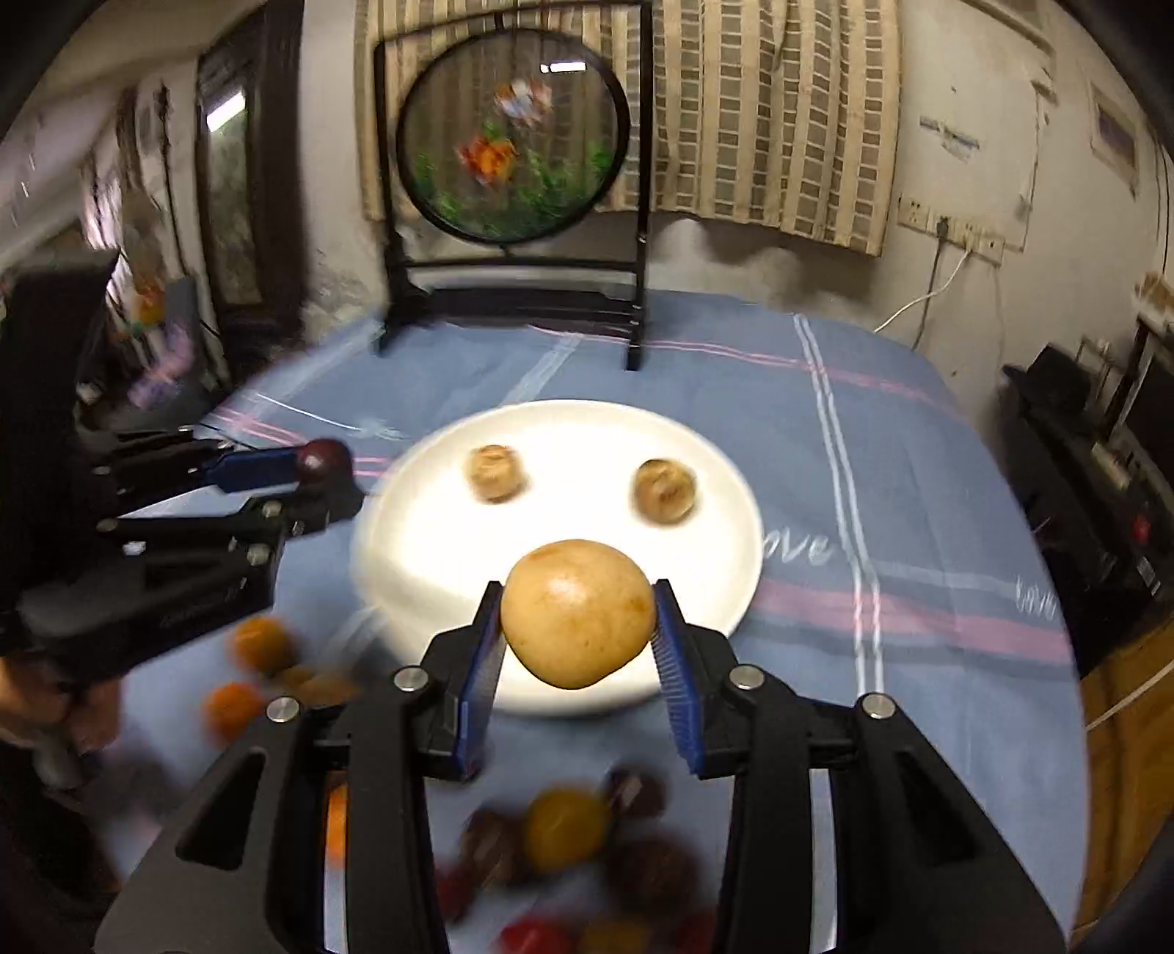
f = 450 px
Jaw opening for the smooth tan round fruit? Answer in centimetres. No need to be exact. I'd say 4 centimetres.
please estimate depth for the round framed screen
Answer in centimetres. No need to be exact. 42 centimetres or so.
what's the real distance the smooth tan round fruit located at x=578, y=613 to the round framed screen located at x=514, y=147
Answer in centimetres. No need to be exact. My estimate is 54 centimetres.
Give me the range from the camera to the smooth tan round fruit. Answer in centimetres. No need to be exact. Estimated at 10 centimetres.
